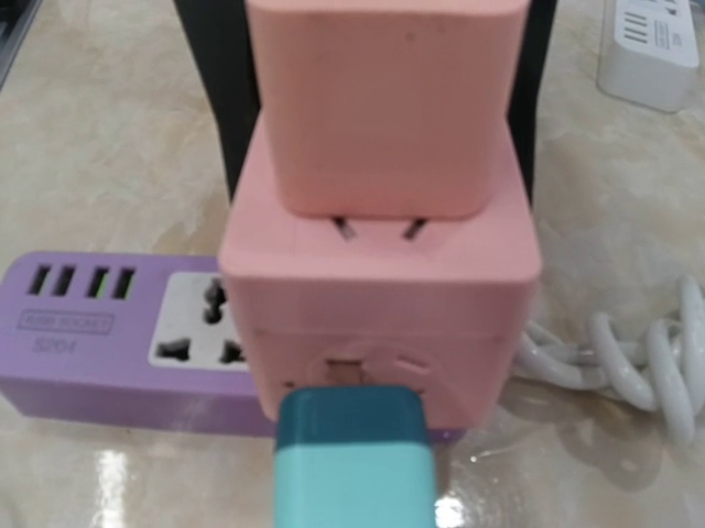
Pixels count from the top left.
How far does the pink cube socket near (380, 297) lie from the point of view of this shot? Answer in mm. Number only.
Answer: 98
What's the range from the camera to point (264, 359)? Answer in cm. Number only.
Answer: 11.2
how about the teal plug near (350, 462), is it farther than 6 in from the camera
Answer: Nope
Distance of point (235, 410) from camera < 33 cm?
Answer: Yep
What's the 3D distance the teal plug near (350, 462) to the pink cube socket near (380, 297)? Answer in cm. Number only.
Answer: 2.9
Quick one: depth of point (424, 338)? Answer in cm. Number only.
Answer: 10.6
